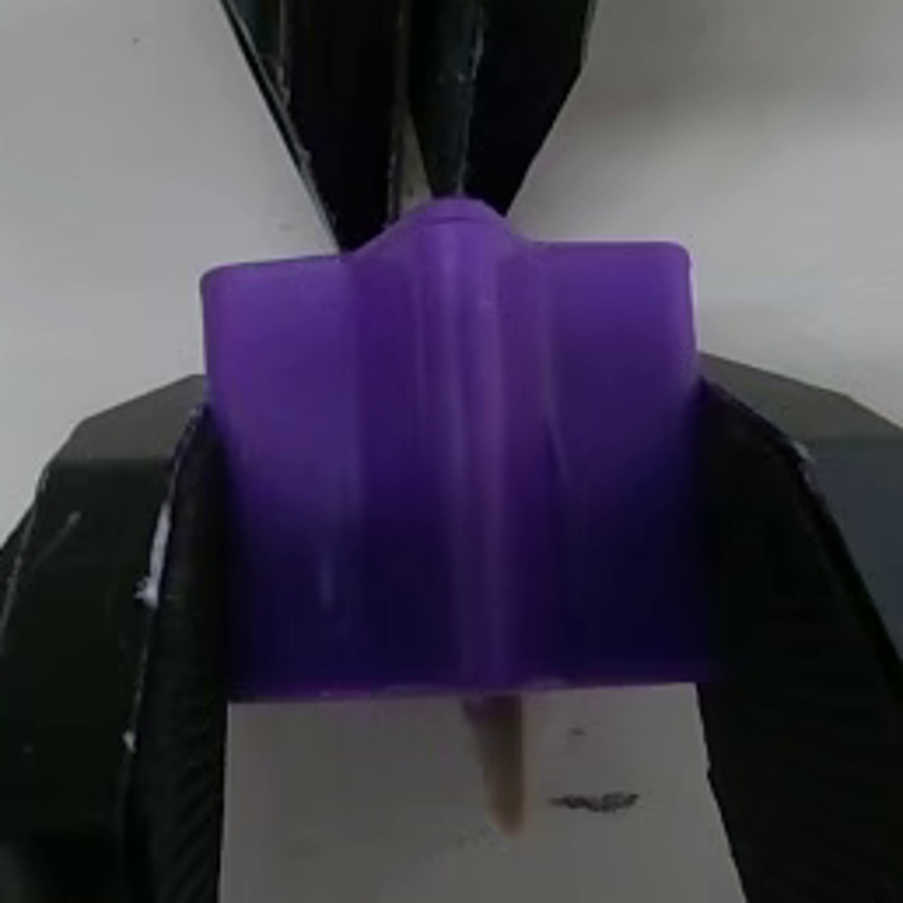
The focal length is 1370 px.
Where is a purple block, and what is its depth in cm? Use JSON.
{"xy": [449, 404], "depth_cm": 8.3}
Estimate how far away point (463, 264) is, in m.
0.084
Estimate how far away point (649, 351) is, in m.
0.087
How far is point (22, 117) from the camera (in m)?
0.115
